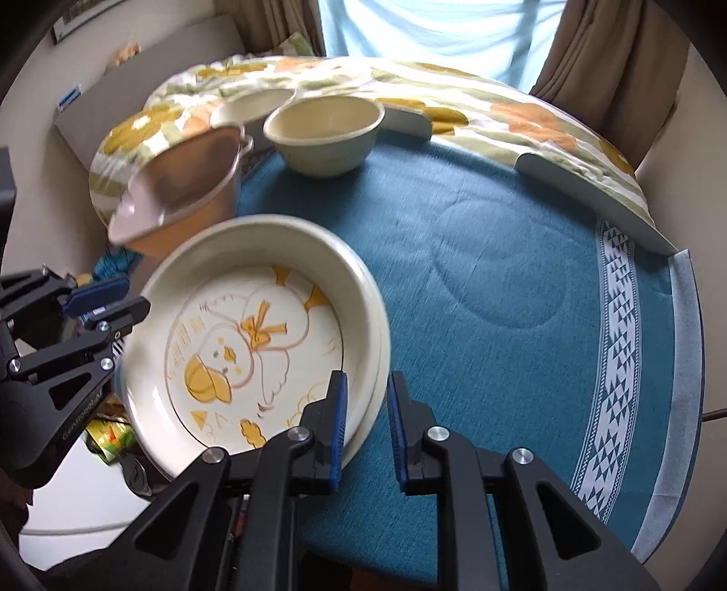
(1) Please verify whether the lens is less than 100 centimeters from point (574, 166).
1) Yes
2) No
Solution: 1) Yes
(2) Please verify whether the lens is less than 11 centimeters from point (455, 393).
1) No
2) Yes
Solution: 1) No
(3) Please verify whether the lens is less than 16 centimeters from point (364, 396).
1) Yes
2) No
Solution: 1) Yes
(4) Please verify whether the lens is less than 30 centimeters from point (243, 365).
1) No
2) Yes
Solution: 2) Yes
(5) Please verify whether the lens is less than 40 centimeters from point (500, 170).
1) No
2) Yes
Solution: 2) Yes
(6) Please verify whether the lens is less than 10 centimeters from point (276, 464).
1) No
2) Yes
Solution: 2) Yes
